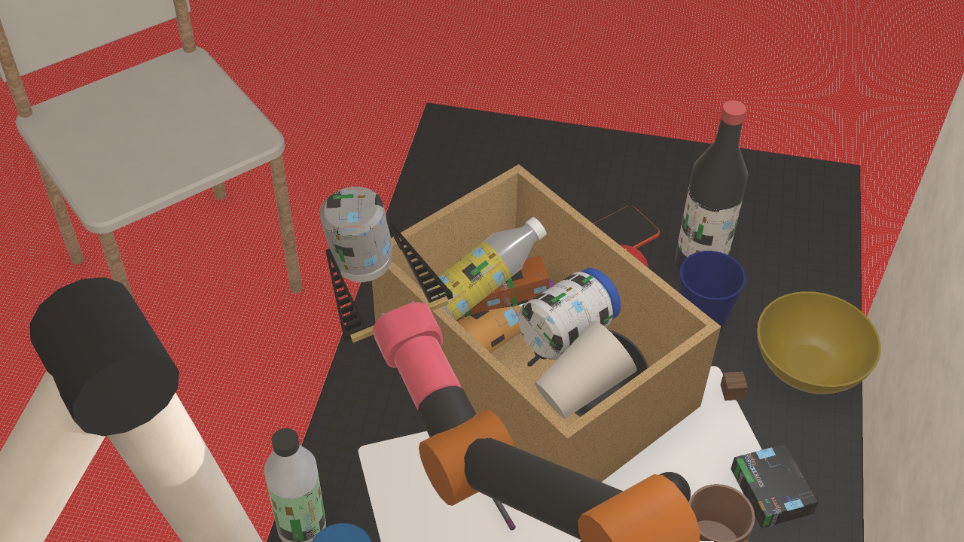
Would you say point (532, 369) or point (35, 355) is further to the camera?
point (35, 355)

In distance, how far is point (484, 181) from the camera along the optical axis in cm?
189.4

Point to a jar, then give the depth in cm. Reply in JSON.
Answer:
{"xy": [357, 232], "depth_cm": 131.3}

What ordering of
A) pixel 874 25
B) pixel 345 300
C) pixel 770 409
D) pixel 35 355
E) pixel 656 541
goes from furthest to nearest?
pixel 874 25, pixel 35 355, pixel 770 409, pixel 345 300, pixel 656 541

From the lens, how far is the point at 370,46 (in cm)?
342.3

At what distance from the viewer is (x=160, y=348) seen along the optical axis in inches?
32.39

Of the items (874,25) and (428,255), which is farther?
(874,25)

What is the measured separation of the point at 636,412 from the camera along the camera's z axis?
4.804 ft

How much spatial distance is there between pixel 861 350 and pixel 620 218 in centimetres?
41.1

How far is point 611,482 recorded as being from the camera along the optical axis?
152.8 cm

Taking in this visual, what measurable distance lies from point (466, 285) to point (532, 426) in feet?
0.71

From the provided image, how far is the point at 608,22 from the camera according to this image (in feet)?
11.53

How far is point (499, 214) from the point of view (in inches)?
66.74

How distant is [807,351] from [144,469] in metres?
1.04

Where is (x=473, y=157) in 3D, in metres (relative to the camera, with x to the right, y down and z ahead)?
(-0.014, -0.183, 1.931)

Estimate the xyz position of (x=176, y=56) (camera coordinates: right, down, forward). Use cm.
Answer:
(-67.7, -47.5, 264.8)

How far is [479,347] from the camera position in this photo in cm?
145.6

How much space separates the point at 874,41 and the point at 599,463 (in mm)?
2399
